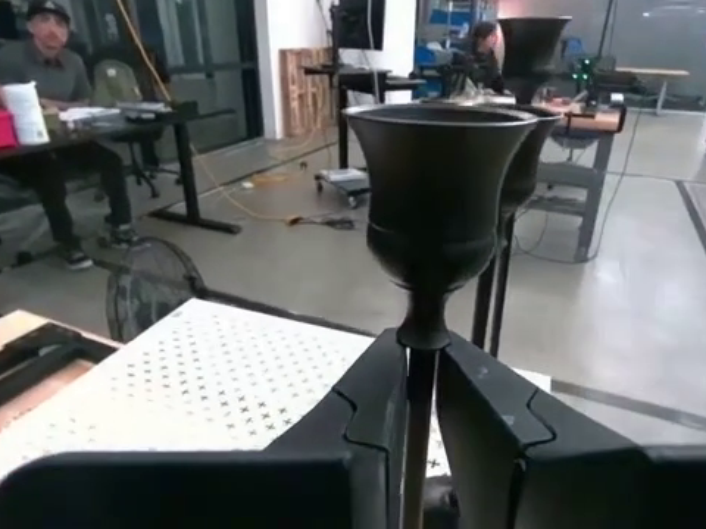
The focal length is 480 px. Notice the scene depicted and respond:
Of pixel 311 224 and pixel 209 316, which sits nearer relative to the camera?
pixel 209 316

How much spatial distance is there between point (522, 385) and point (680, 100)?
21.419 feet

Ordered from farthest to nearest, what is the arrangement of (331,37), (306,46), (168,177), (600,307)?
(306,46) > (168,177) > (331,37) > (600,307)

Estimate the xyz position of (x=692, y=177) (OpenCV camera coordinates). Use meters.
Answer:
(3.351, -0.866, 4.459)

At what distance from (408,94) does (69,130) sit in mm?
2308

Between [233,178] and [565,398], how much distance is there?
360.9cm

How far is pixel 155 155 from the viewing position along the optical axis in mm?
4326

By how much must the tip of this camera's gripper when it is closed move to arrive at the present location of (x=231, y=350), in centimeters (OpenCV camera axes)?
(-11.2, 4.9, 27.1)

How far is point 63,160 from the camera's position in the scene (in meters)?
2.450

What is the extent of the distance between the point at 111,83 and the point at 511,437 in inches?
171.86

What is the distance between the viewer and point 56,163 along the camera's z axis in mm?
2427

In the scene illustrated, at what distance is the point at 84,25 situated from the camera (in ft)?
12.089

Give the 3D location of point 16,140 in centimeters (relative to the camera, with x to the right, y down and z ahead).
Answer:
(-140.0, -51.9, 205.4)

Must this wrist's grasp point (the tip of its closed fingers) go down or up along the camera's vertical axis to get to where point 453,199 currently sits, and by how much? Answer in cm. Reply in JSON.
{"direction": "up", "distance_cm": 3.1}

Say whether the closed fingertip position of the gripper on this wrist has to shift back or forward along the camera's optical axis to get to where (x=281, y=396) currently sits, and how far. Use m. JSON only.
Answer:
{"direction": "forward", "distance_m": 0.223}

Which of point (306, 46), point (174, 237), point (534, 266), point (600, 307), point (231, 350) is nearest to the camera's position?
point (231, 350)

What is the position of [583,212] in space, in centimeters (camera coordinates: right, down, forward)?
(145.5, -33.0, 290.6)

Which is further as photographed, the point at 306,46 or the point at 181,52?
the point at 306,46

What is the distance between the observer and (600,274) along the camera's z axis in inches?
105.85

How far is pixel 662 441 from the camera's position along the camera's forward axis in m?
1.560

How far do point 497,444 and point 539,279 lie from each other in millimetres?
2758

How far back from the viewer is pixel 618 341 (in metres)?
2.093

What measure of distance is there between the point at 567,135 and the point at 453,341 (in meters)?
2.958

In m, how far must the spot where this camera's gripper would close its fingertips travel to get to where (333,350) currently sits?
0.271

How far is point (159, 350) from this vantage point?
0.380 m

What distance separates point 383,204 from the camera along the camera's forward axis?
3.52 inches

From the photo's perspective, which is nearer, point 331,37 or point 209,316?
point 209,316
